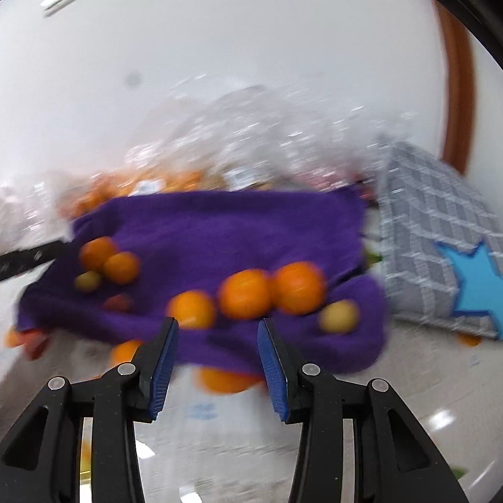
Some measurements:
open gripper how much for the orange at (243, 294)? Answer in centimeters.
4.1 centimeters.
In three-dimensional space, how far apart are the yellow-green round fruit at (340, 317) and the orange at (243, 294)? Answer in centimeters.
7.5 centimeters.
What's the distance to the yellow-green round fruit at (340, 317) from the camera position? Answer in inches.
6.1 inches.
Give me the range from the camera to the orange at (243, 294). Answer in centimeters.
17.5 centimeters.
